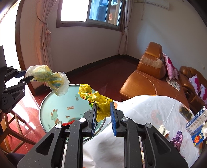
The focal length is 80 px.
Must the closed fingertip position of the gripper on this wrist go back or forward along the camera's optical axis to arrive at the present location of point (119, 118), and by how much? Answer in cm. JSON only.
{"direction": "back", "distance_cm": 5.0}

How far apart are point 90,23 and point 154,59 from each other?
3.970 feet

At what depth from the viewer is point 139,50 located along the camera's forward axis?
216.0 centimetres

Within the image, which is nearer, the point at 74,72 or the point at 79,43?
the point at 79,43

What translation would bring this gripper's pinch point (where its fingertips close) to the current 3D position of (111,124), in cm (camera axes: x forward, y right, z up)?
(6.9, 2.3, -7.1)

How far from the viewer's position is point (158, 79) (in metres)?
0.906

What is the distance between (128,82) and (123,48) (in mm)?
1807

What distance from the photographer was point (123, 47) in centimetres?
217.2

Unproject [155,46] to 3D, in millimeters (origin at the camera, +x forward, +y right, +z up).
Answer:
(1063, 936, 678)

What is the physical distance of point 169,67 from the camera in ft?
3.094

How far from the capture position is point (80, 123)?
0.068 meters

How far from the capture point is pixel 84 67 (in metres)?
1.524

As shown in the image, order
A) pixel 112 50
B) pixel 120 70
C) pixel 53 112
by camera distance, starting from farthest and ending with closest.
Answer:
pixel 112 50, pixel 120 70, pixel 53 112

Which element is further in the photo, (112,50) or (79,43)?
(112,50)

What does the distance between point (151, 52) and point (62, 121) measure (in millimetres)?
1399

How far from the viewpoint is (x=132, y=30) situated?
6.334 ft

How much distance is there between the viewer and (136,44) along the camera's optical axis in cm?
210.2

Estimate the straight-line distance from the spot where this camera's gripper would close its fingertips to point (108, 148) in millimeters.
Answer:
101

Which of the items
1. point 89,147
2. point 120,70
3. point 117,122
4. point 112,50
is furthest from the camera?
point 112,50

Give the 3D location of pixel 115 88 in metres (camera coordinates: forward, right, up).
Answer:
(1.313, 0.210, -0.055)

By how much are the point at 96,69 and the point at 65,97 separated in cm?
145.5

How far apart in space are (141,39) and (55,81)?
257.7 centimetres

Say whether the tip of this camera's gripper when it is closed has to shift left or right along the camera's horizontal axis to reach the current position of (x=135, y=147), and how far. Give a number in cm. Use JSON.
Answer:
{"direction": "right", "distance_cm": 2.2}

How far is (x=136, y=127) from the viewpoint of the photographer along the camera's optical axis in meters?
0.068

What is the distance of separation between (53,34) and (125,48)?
82.11 inches

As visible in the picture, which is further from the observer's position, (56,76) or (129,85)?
(129,85)

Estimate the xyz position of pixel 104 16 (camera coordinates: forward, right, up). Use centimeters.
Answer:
(126.6, 4.0, 147.5)
